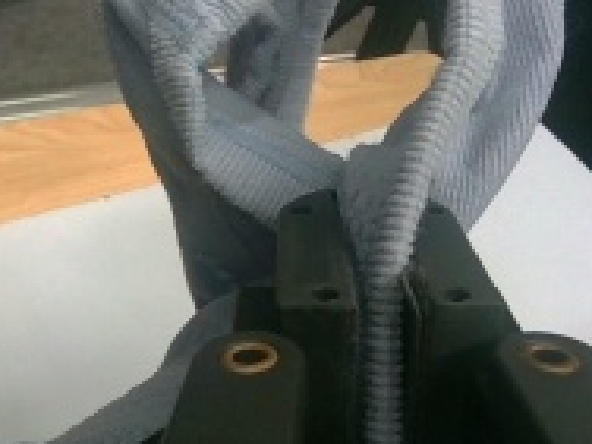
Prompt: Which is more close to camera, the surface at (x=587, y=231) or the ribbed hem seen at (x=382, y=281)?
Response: The ribbed hem seen at (x=382, y=281) is nearer.

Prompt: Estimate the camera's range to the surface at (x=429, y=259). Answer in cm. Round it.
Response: Maybe 9 centimetres.

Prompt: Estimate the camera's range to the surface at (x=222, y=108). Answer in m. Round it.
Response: Maybe 0.12 metres.

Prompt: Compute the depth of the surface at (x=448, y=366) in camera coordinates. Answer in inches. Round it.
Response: Maybe 3 inches.

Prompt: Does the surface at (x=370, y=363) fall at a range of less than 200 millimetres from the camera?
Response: Yes

